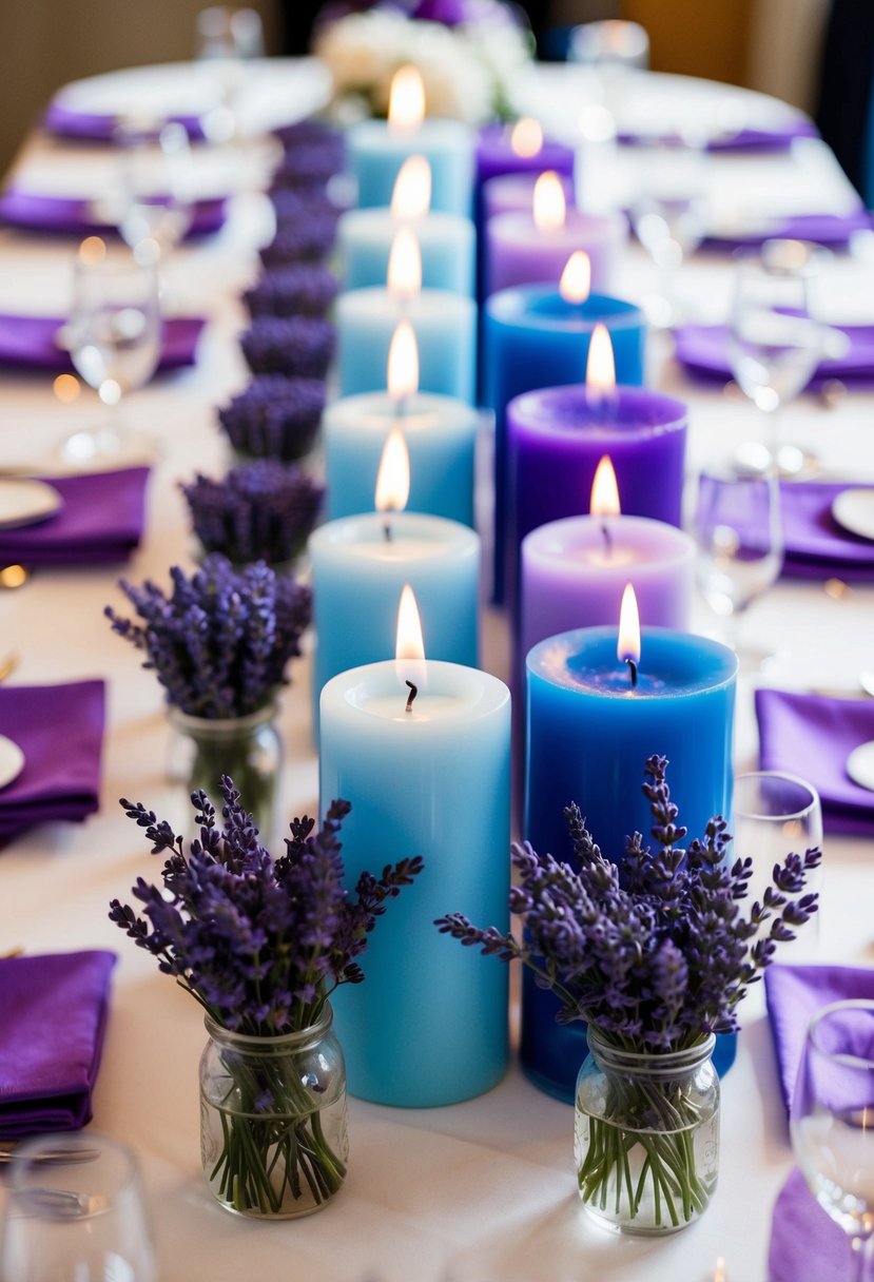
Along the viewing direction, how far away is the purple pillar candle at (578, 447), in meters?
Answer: 1.44
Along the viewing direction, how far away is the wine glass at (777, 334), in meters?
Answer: 2.03
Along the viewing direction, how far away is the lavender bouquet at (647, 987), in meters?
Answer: 1.09
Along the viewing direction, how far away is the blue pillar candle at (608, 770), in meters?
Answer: 1.18
